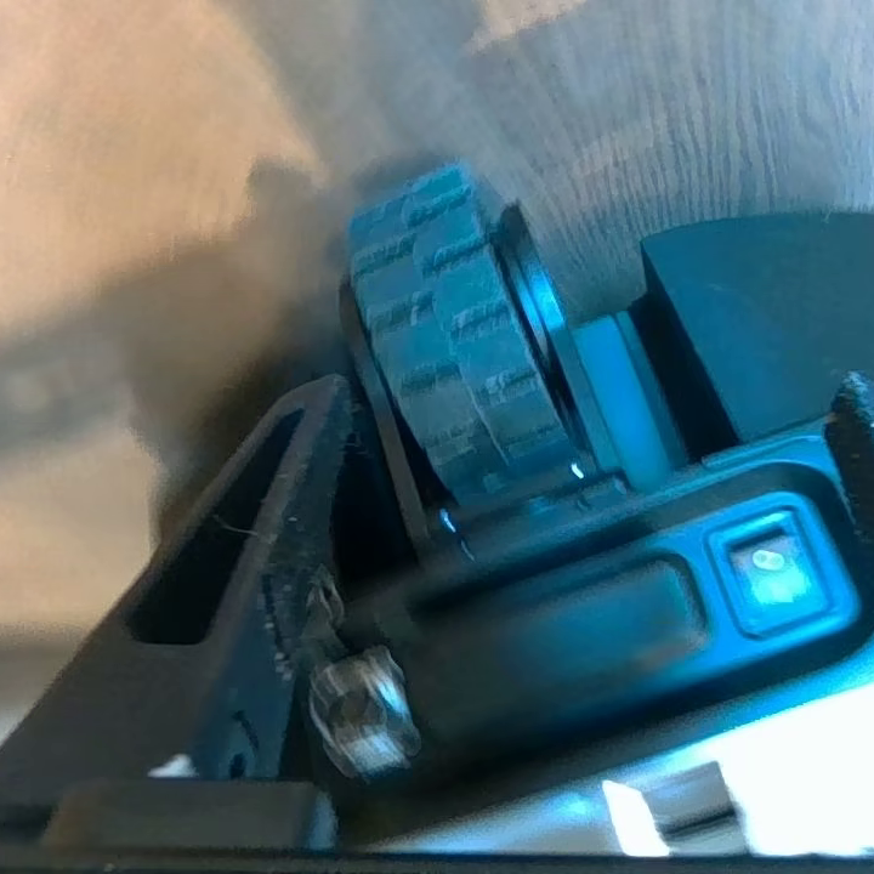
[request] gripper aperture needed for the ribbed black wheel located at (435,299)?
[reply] Approx. 4.9 centimetres
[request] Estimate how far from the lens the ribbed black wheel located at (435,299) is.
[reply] Approx. 25.6 centimetres
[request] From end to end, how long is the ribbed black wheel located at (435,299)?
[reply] Approx. 11.3 centimetres
